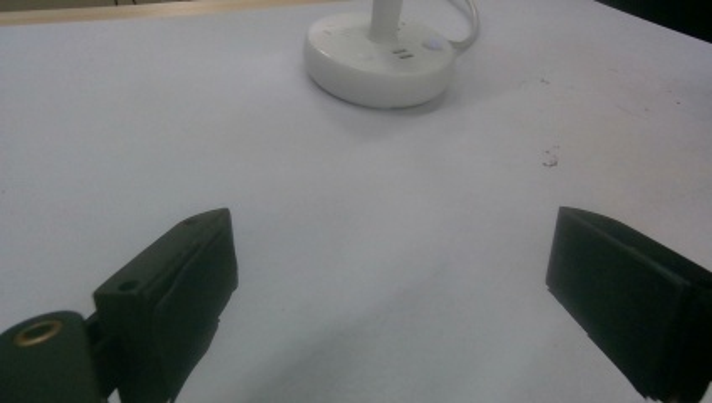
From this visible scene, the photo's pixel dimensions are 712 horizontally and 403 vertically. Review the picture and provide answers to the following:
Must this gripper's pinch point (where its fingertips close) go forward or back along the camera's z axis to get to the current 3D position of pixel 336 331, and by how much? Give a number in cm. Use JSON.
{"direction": "forward", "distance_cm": 3.0}

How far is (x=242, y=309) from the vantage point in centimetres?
14.5

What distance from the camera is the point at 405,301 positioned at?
15.7 centimetres

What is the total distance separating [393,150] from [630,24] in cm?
48.2

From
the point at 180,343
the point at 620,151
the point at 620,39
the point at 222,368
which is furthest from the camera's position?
the point at 620,39

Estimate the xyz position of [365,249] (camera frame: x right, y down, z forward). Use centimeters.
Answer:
(0.4, 2.3, 17.4)

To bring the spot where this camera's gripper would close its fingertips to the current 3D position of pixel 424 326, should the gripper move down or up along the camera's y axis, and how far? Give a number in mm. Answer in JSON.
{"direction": "down", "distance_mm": 44}

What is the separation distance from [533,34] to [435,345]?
1.337 feet

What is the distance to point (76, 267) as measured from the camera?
148mm

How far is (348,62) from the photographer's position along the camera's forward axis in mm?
244

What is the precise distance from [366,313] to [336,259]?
0.096 ft

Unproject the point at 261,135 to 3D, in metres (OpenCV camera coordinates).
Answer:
(-0.059, -0.041, 0.226)

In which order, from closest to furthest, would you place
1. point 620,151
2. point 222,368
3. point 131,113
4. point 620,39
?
1. point 222,368
2. point 131,113
3. point 620,151
4. point 620,39

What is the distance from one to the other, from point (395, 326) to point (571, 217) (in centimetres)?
9.3

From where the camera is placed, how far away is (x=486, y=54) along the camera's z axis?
35.7 centimetres

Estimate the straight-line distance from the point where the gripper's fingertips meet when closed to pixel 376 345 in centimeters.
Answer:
5.6

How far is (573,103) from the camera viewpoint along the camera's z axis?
0.307 metres

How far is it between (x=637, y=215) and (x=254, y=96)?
256mm

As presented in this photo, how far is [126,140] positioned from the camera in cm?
20.7

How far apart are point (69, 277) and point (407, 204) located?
6.11 inches

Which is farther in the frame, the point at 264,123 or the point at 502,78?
the point at 502,78

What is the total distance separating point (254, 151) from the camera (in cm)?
21.4

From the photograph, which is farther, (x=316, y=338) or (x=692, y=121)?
(x=692, y=121)

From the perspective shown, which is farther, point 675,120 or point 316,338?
point 675,120

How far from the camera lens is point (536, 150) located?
0.251 m

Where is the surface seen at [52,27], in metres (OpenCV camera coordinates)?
(-0.245, -0.141, 0.293)

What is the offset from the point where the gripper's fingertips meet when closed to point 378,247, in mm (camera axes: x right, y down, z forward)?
(1, 15, 62)
